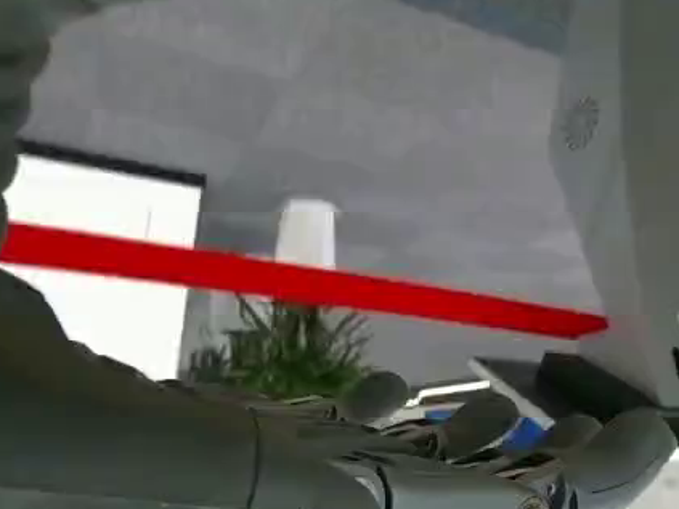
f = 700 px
camera depth of the spot at pixel column 129, row 28 (feet) = 6.2
camera-nearest of the spot at pixel column 628, row 230 and the spot at pixel column 381, row 145 = spot at pixel column 628, row 230
farthest of the spot at pixel column 305, row 204 and the spot at pixel column 593, row 199 = spot at pixel column 305, row 204
nearest to cam (the spot at pixel column 548, row 39|the spot at pixel column 150, row 171) = spot at pixel column 548, row 39
spatial distance the spot at pixel column 381, row 145 to the spot at pixel column 548, row 39 (feet) = 2.7
